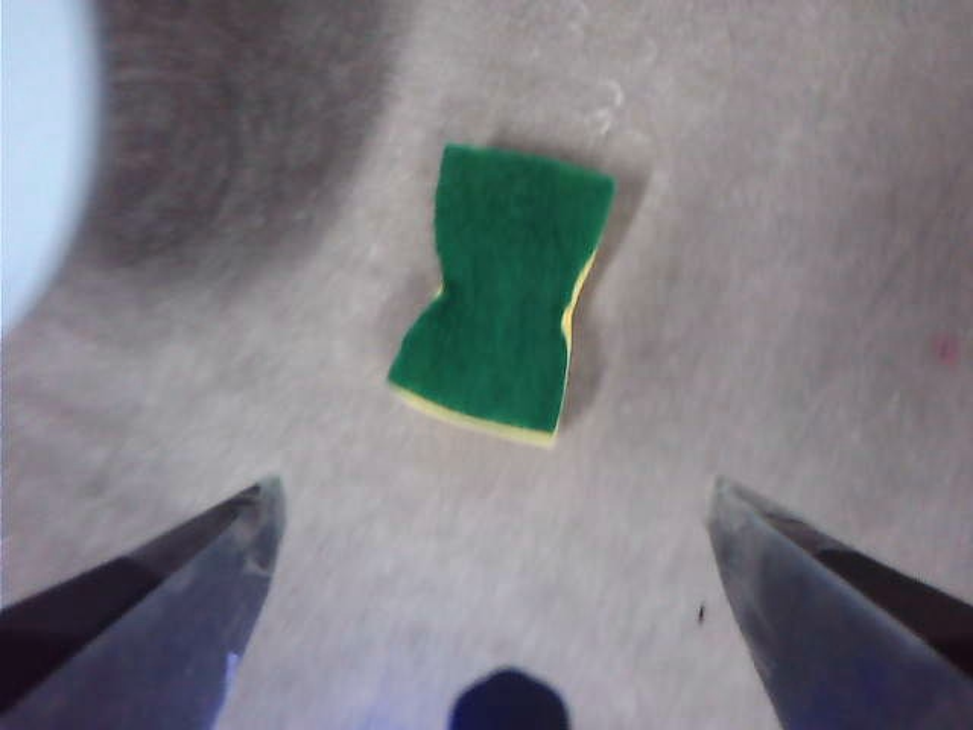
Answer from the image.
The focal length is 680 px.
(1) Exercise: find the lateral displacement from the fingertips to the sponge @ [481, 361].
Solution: 0.6 cm left
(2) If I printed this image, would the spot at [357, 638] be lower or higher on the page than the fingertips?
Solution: Lower
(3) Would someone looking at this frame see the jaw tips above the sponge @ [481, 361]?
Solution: No
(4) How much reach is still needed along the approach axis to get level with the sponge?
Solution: Around 11.6 cm
